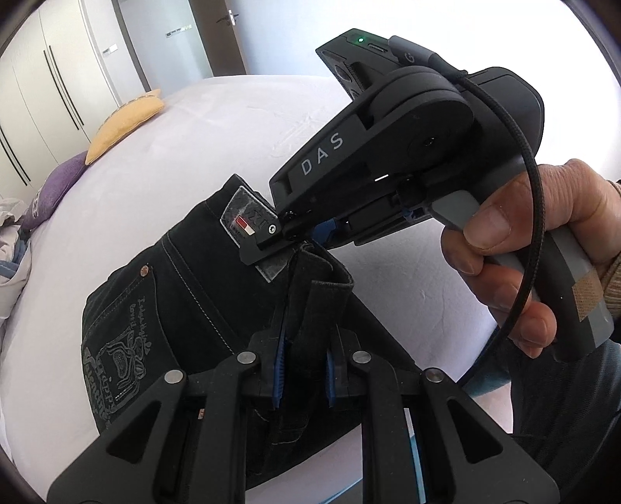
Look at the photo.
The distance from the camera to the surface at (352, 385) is 6.3 centimetres.
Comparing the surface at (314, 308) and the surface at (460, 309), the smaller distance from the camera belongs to the surface at (314, 308).
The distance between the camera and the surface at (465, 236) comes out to 7.5 centimetres.
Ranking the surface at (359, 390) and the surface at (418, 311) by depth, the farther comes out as the surface at (418, 311).
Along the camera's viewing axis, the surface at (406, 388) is 6.2 centimetres out.
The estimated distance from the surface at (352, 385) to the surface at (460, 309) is 16.2 centimetres.
